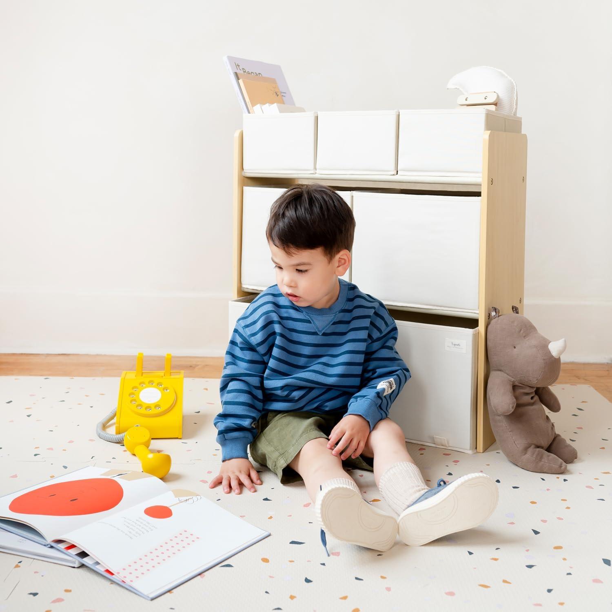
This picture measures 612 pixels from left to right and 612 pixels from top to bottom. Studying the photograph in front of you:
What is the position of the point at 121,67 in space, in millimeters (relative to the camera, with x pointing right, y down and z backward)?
(-554, -719, -2045)

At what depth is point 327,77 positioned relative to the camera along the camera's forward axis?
6.57ft

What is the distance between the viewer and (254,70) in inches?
65.5

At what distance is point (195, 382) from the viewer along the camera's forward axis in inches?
72.8

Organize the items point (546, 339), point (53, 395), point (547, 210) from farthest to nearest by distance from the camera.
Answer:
point (547, 210) → point (53, 395) → point (546, 339)

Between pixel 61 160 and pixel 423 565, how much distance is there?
5.52ft

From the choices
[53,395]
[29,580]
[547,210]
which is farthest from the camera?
[547,210]

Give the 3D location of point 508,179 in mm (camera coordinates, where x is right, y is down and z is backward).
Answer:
(413, -258, -1385)

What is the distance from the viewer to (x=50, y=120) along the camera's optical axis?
2082 mm

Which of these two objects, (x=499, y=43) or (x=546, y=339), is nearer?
(x=546, y=339)

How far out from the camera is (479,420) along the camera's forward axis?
1.37 m

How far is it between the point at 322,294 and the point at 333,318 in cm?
6

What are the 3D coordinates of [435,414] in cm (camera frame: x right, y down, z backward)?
(27, 22, -140)

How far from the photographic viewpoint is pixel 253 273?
5.21ft

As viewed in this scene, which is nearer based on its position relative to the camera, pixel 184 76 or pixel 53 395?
pixel 53 395

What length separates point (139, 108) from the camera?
2.06 metres

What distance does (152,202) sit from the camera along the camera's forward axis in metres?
2.12

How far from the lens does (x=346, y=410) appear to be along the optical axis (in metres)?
1.33

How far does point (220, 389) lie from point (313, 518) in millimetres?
344

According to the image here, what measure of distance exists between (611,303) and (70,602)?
5.72 ft

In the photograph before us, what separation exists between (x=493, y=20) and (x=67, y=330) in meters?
1.59

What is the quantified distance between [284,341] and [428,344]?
30 cm
